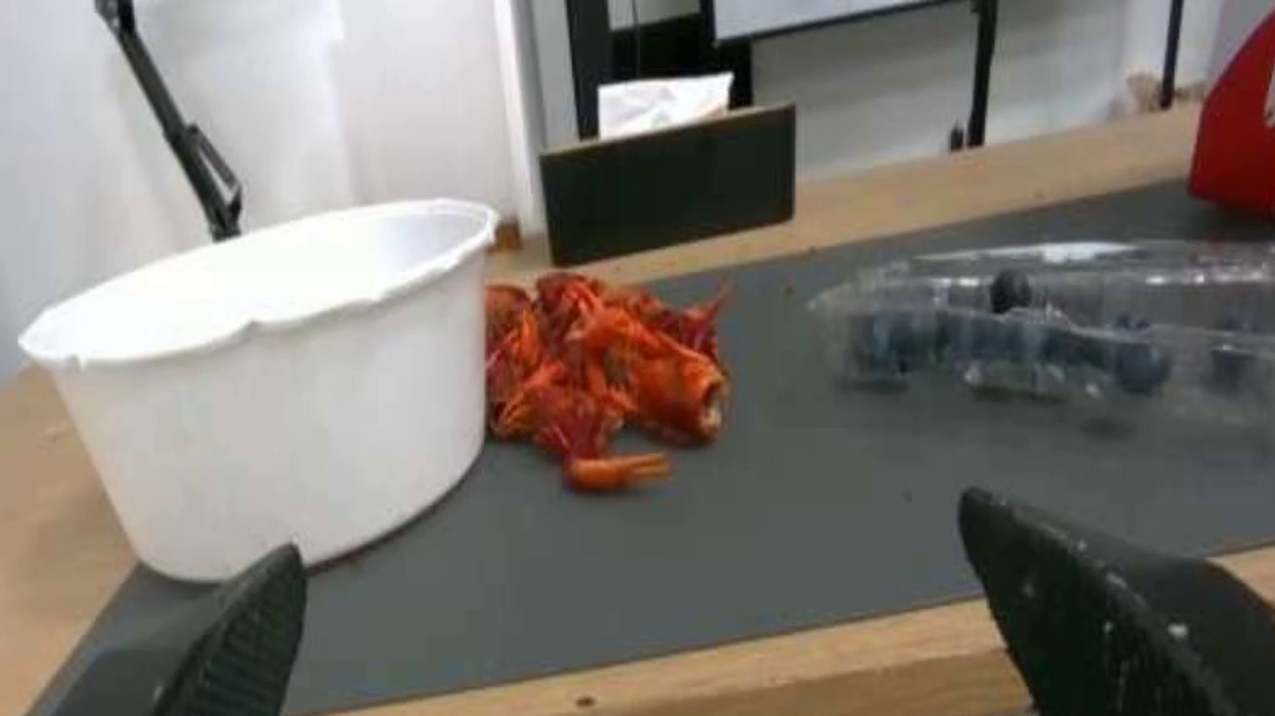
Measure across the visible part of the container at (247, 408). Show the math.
True size ≈ 17.6 cm
Opposite edges: (92, 454), (483, 339)
Size in the image = √((483 - 92)² + (454 - 339)²) = 408 px
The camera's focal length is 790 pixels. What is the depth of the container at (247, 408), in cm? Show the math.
Distance from the camera = focal length · true size / size in the image = 790 · 17.6 / 408 = 34.1 cm
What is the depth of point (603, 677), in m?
0.269
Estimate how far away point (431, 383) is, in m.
0.356
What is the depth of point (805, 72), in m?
2.790
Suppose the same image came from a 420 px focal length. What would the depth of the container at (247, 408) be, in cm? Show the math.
Distance from the camera = focal length · true size / size in the image = 420 · 17.6 / 408 = 18.1 cm
